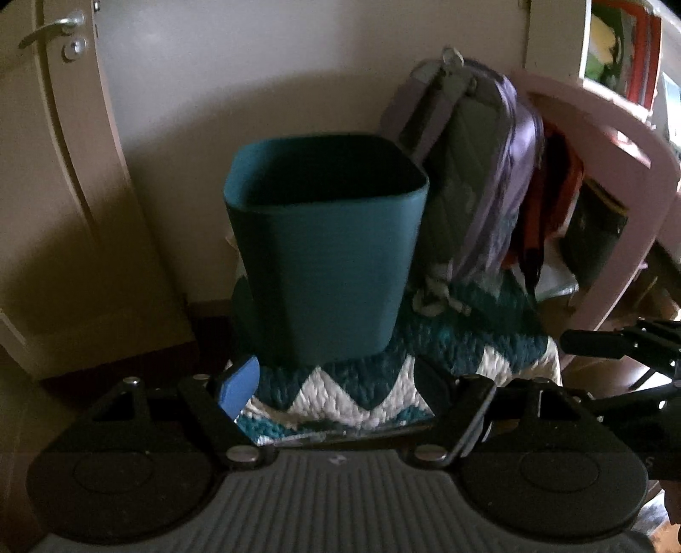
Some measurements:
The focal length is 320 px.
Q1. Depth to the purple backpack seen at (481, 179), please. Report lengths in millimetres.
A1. ~427mm

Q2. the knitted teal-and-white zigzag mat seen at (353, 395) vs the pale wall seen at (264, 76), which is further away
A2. the pale wall

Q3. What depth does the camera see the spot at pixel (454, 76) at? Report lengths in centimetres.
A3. ~40.9cm

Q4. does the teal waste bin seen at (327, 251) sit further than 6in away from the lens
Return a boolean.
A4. true

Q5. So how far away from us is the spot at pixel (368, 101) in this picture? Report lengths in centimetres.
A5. ~62.6cm

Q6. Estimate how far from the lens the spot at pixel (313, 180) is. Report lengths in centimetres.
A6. ~48.5cm

